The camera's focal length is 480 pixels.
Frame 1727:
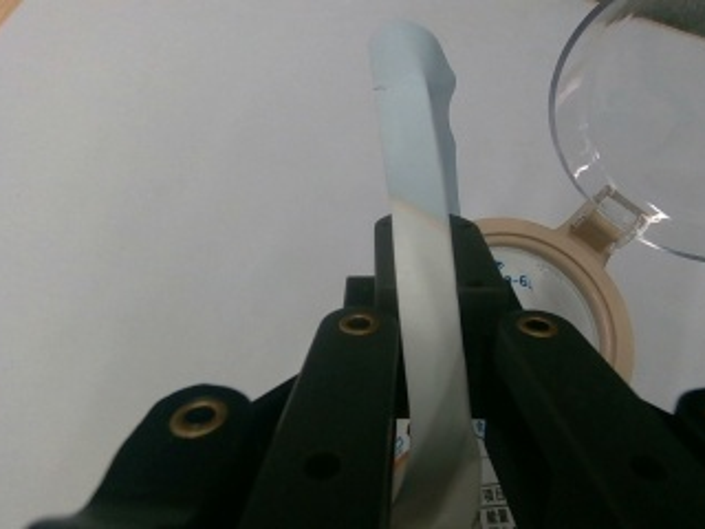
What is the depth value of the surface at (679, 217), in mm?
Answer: 132 millimetres
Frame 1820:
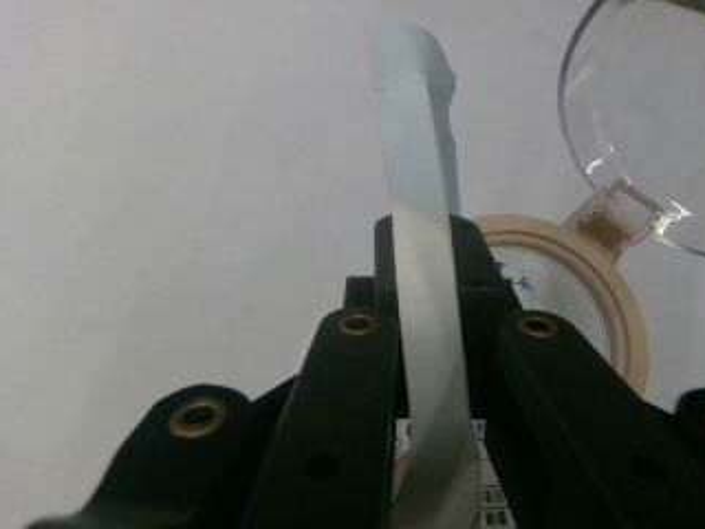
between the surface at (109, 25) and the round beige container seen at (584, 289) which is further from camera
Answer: The surface at (109, 25)
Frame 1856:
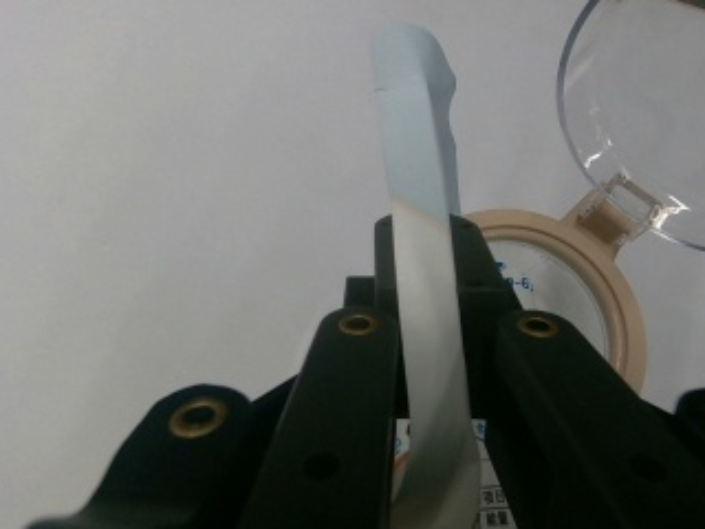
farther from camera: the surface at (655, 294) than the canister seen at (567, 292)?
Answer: Yes
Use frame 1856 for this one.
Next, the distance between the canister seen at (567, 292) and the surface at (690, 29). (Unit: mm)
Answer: 235 millimetres
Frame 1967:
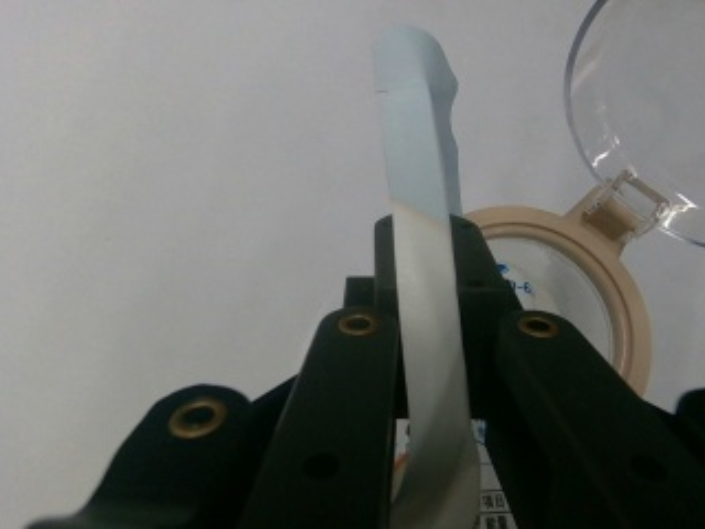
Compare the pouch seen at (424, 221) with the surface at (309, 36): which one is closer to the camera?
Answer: The pouch seen at (424, 221)
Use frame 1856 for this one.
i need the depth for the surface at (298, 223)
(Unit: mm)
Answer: 253 millimetres
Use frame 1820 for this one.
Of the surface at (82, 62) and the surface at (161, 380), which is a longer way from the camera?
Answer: The surface at (82, 62)
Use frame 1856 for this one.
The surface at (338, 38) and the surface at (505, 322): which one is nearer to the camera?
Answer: The surface at (505, 322)
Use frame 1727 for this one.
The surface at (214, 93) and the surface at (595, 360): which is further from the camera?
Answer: The surface at (214, 93)
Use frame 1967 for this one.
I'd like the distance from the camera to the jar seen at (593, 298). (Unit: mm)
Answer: 148 millimetres
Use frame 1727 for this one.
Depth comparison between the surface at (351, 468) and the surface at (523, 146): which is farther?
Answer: The surface at (523, 146)
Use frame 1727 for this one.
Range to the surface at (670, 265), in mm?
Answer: 247 millimetres
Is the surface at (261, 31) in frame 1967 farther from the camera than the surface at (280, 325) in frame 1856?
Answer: Yes
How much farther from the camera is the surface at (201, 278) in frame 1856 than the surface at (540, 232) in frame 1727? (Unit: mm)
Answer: 92 millimetres
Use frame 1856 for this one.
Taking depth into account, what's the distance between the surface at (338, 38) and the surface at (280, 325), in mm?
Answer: 171 millimetres
